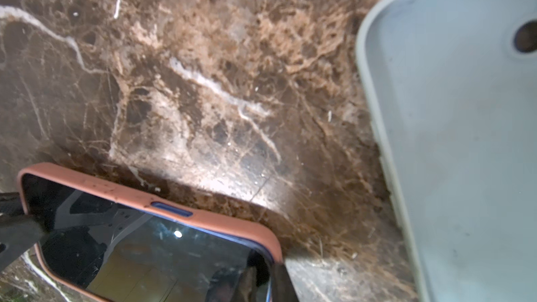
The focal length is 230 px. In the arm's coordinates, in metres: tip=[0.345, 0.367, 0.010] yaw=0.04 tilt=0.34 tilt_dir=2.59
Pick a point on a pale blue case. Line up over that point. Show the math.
Pale blue case: pixel (483, 157)
Spot straight below the gripper: (262, 275)
Error right in the image: about 0.070 m
Error up in the image: about 0.052 m
Image right, in the arm's axes = (cos(yaw), sin(yaw)) = (cos(0.04), sin(0.04)) = (0.999, 0.040)
Image up, in the arm's axes = (-sin(yaw), cos(yaw)) = (-0.040, 0.999)
Move = error right * image right + error up * image up = 0.070 * (0.999, 0.040) + 0.052 * (-0.040, 0.999) = (0.068, 0.055) m
Target = tip + move = (0.345, 0.367) + (0.068, 0.055) = (0.413, 0.422) m
Distance to move = sqrt(0.068^2 + 0.055^2) = 0.087 m
Lined up to begin with (within 0.02 m)? 0.087 >= 0.02, so no
